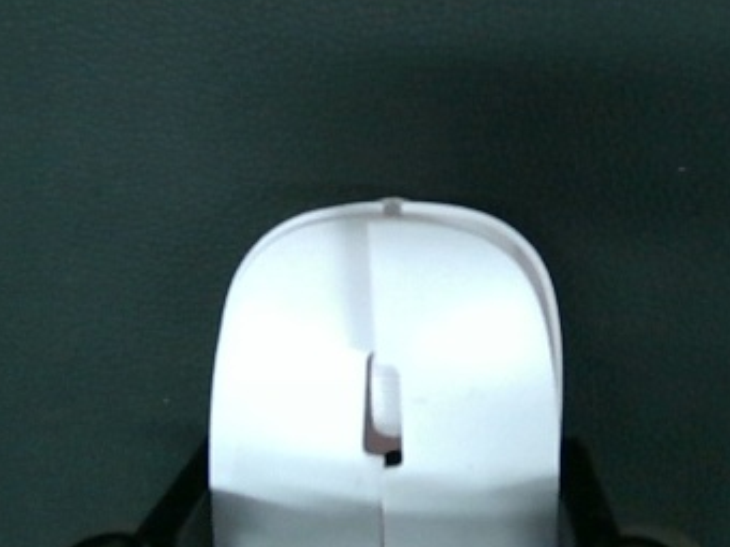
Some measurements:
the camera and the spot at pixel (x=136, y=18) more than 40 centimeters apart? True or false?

false

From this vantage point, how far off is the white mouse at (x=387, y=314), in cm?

It's 12.9 centimeters away.

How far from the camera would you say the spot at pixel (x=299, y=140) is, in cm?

Roughly 14.9 centimeters from the viewpoint.

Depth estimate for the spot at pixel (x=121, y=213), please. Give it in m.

Maybe 0.157 meters.

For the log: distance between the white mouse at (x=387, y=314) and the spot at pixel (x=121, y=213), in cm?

5.8 centimeters or so.

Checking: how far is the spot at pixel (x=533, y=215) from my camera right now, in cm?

It's 14.7 centimeters away.

